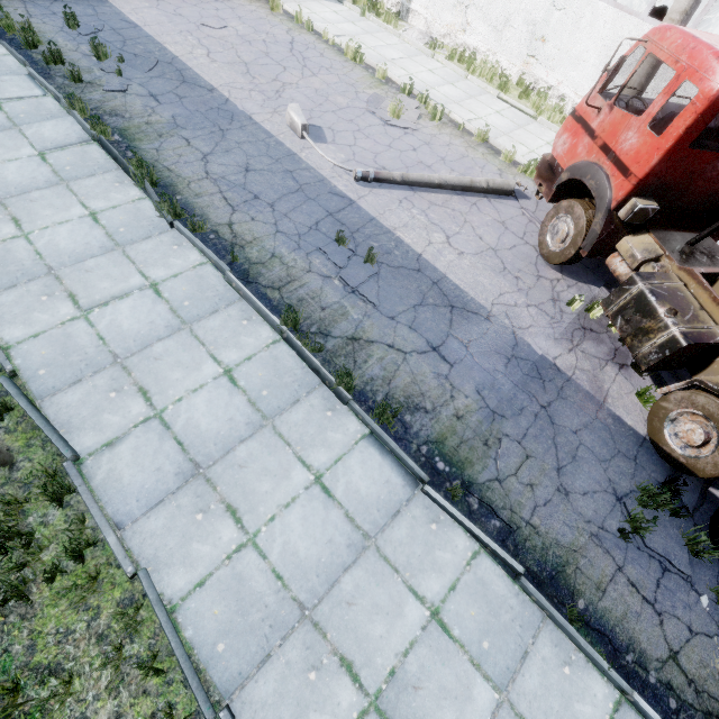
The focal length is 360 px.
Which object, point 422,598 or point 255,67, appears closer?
point 422,598

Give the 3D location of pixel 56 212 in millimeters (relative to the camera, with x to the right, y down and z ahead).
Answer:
(-5149, -2493, 6113)

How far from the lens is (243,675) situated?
11.5 feet

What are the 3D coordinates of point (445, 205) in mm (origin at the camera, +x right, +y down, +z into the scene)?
(2004, -3602, 8383)

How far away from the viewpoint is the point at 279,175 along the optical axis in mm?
7801

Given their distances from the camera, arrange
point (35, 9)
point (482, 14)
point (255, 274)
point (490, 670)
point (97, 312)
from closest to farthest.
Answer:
point (490, 670), point (97, 312), point (255, 274), point (35, 9), point (482, 14)

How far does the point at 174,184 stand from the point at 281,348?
4325mm

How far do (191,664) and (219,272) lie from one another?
17.0 feet

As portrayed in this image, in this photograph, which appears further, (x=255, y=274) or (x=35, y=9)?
(x=35, y=9)

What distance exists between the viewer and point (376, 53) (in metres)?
12.5

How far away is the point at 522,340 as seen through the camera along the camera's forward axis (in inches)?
258

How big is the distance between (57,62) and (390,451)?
1167cm

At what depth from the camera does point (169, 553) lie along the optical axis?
3904 mm

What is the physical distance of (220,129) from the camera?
27.2 feet

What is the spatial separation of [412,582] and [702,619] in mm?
3823

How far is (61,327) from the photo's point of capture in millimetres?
5043

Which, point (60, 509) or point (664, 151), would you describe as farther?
point (664, 151)

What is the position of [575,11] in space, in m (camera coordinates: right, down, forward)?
(6.77, -10.88, 11.25)

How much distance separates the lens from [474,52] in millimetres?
12898

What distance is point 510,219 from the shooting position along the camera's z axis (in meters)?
8.56

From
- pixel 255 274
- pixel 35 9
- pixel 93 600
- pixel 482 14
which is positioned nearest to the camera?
pixel 93 600

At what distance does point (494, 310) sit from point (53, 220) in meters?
7.86

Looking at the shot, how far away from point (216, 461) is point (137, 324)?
96.6 inches
